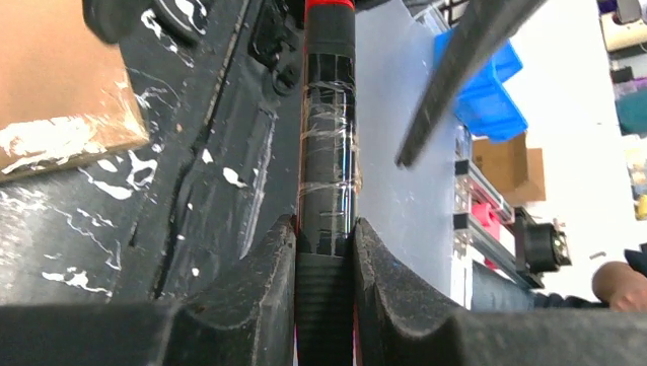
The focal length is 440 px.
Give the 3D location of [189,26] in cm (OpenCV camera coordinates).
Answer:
(-11.7, -13.6, 37.9)

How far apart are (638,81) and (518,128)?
213.1 centimetres

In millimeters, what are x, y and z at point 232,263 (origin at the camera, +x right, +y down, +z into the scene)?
(-78, 69, 382)

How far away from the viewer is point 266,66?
456mm

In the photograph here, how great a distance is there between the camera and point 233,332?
1.73 inches

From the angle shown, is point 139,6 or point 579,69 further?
point 579,69

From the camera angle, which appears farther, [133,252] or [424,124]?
[133,252]

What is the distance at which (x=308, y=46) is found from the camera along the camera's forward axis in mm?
138

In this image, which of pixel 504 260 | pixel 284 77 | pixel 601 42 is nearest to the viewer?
pixel 284 77

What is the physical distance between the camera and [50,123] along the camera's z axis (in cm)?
22.3

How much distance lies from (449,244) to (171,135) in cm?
53.6

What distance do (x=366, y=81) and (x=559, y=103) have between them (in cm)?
223.8

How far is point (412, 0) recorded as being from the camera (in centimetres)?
76.4

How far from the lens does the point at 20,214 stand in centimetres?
26.4

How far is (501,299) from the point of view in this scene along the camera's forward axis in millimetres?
898

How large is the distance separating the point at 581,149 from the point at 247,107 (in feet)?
7.558

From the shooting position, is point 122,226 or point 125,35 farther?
point 122,226

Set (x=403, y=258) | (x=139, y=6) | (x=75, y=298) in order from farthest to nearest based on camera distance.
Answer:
(x=403, y=258) > (x=75, y=298) > (x=139, y=6)

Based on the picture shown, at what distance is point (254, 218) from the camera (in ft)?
1.332

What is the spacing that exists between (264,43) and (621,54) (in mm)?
2923

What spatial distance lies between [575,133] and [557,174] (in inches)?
10.43

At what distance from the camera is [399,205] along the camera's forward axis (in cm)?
62.9

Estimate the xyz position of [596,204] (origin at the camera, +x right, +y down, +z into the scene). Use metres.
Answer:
(1.321, 0.103, 2.080)
